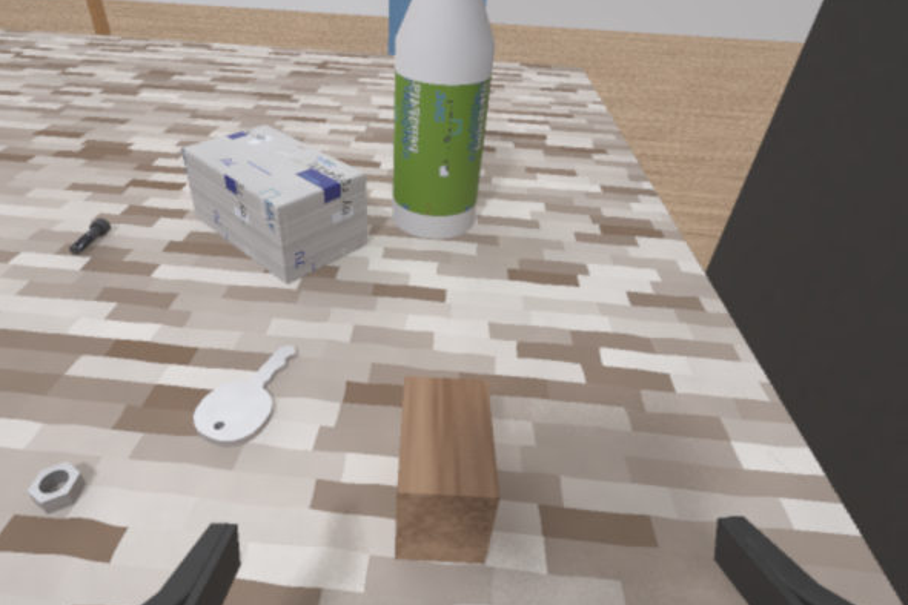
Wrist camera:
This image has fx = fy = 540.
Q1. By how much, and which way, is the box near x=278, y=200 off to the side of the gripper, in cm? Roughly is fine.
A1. Roughly 8 centimeters left.

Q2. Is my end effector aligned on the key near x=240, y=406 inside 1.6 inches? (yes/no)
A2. No

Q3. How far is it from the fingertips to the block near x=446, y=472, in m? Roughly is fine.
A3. approx 0.04 meters

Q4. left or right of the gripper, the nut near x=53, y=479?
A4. Left, no doubt.

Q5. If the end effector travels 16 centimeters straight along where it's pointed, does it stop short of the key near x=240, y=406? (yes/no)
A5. No

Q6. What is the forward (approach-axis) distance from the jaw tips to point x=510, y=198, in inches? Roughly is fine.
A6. About 10 inches, forward only.

